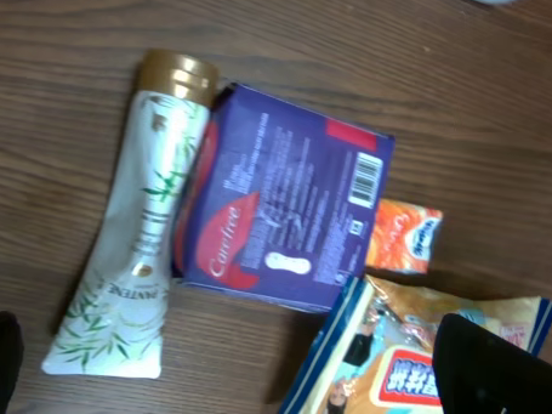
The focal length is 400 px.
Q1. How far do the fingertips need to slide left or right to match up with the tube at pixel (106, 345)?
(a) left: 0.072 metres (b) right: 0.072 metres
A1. a

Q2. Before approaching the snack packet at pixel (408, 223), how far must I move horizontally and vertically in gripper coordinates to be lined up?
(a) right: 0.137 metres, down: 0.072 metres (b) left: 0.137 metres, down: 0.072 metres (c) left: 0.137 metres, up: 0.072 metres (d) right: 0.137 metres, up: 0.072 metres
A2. a

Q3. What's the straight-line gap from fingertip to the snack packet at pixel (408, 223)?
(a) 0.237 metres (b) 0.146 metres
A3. a

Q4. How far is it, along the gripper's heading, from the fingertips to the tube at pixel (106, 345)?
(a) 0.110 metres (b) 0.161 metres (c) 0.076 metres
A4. a

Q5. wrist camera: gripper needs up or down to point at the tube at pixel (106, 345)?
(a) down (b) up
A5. a

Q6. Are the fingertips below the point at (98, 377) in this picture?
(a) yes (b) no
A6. b

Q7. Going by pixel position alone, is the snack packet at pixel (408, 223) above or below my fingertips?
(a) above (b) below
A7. a

